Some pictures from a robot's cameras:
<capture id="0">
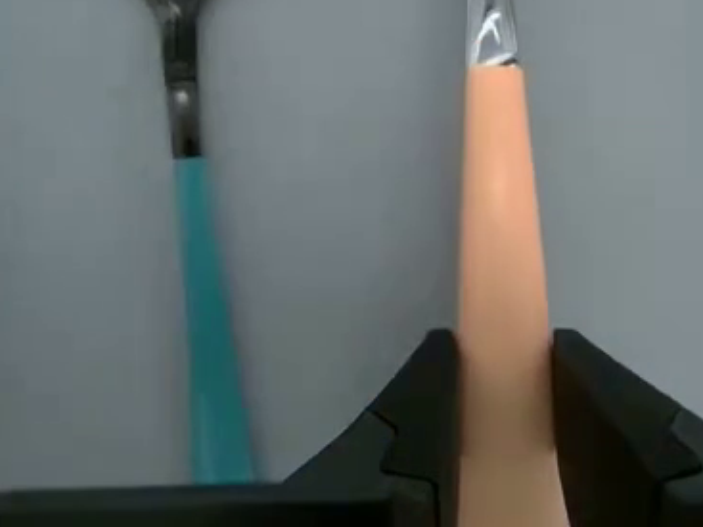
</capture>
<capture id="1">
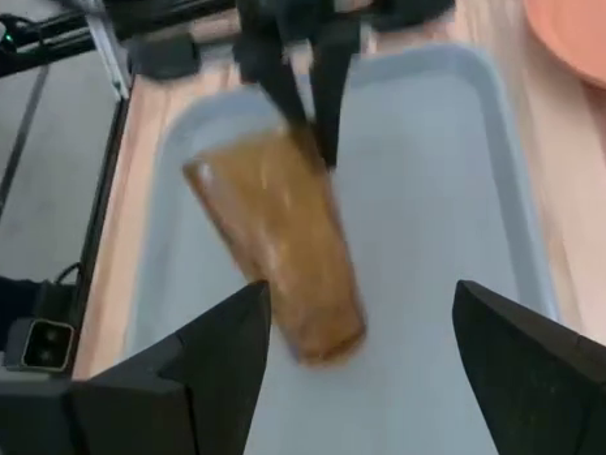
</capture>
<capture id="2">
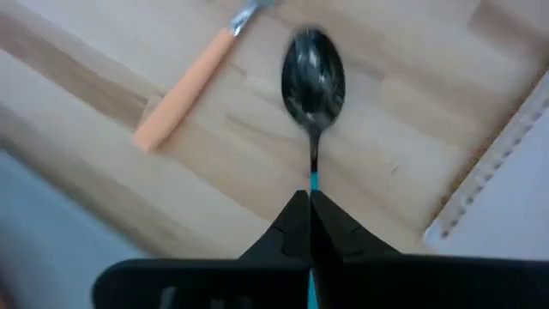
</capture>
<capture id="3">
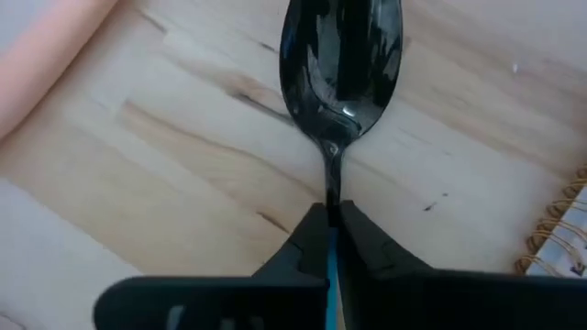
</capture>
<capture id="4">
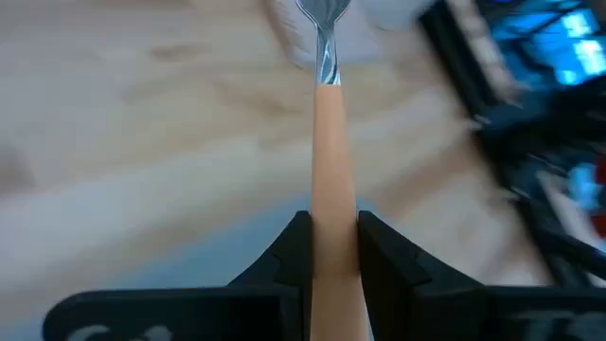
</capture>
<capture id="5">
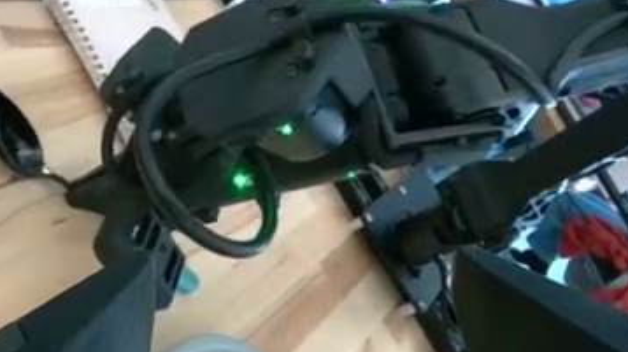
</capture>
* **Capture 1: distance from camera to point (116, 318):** 43.6cm.
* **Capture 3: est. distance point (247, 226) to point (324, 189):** 3.3cm.
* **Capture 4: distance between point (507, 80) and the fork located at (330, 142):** 54.8cm.
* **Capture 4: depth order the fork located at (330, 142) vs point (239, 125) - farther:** Point (239, 125).
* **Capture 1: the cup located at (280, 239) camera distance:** 25.8cm.
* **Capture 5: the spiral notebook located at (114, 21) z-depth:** 46.4cm.
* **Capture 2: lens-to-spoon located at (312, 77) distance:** 18.1cm.
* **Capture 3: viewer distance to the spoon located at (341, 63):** 10.2cm.
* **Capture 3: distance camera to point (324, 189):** 11.2cm.
